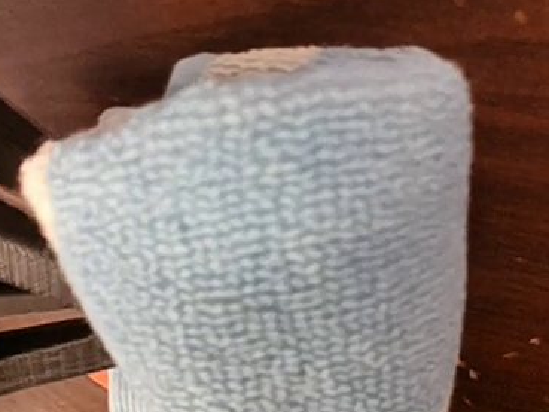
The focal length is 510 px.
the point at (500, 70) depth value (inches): 3
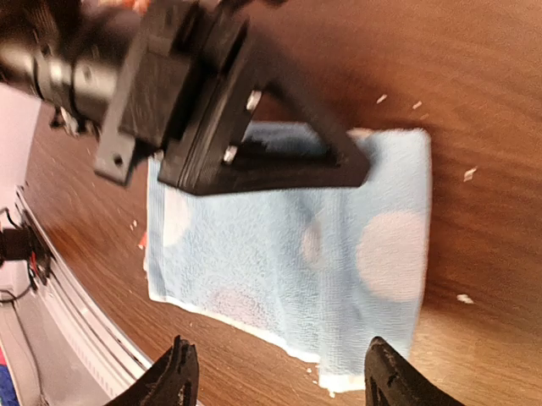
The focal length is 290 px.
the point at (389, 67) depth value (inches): 6
